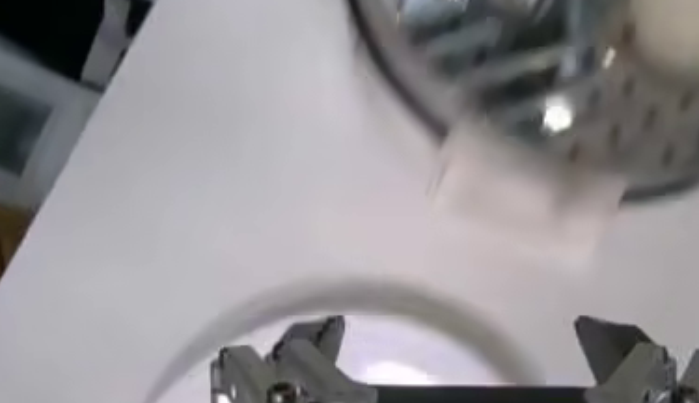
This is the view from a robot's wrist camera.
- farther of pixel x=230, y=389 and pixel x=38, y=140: pixel x=38, y=140
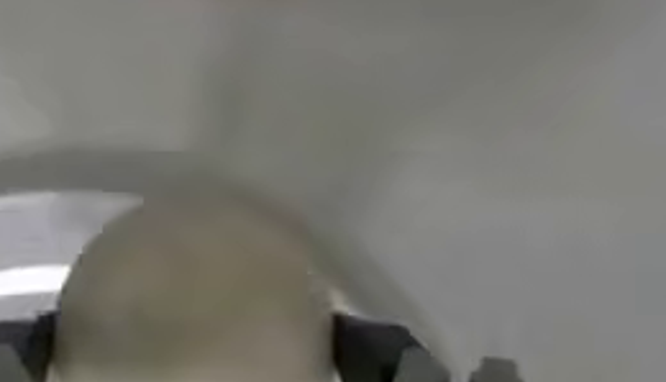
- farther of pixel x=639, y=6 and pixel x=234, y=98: pixel x=639, y=6
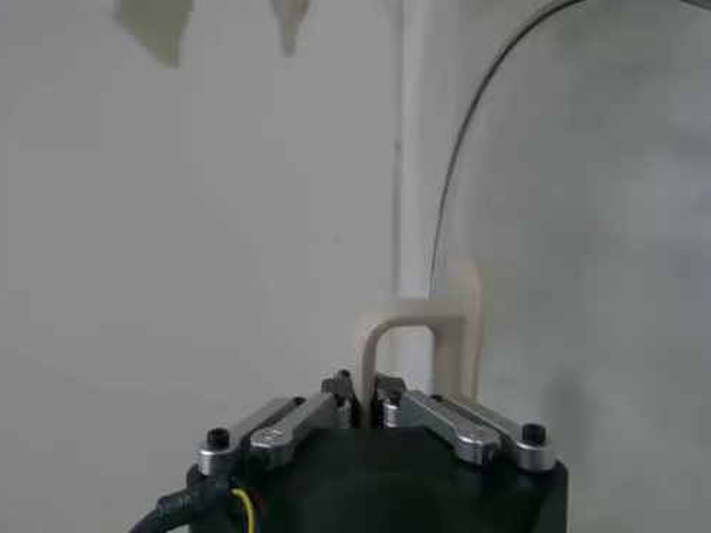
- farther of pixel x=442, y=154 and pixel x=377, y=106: pixel x=377, y=106
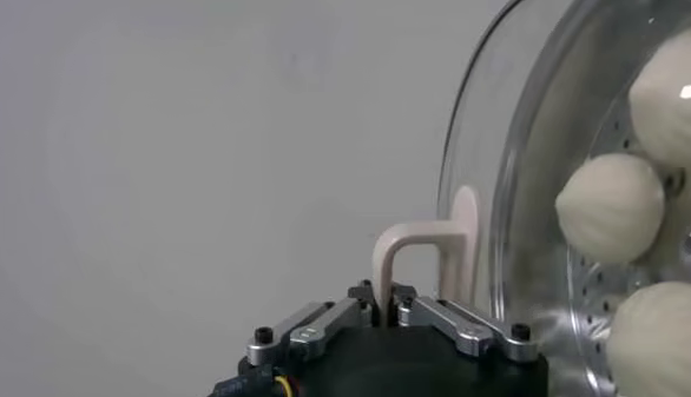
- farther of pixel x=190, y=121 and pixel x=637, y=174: pixel x=190, y=121
